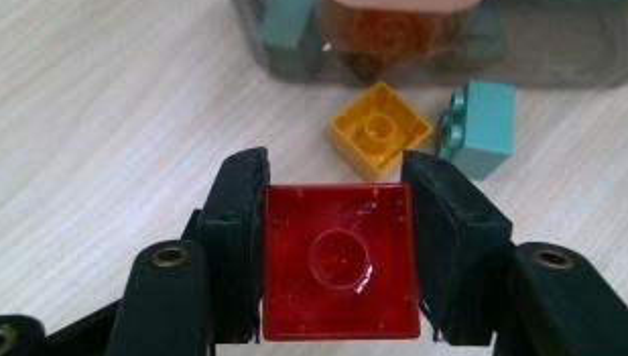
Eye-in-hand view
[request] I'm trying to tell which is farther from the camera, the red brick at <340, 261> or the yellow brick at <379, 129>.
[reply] The yellow brick.
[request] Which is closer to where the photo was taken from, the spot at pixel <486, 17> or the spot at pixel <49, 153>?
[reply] The spot at pixel <486, 17>.
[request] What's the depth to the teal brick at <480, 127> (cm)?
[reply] 18.0 centimeters.
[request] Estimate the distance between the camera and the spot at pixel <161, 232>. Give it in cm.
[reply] 19.7 centimeters.
